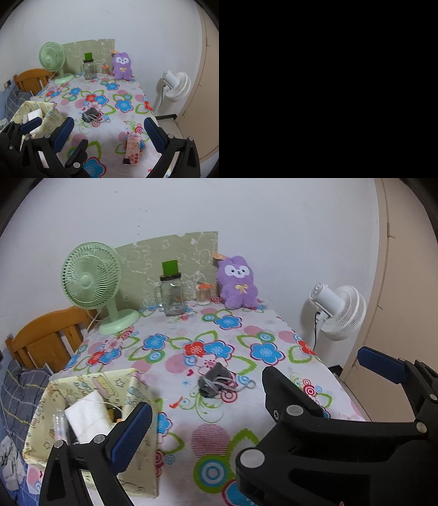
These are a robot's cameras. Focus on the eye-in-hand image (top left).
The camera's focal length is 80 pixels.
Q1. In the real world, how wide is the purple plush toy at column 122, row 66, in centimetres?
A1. approximately 12.2 cm

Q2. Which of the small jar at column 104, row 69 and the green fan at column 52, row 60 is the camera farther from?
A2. the small jar

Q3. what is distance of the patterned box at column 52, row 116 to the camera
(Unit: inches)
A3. approximately 8.3 in

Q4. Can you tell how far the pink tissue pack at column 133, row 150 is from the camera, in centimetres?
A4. approximately 19.1 cm

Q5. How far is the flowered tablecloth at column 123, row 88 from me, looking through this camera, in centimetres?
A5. approximately 48.5 cm

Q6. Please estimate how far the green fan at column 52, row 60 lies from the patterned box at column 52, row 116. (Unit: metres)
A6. approximately 0.389 m

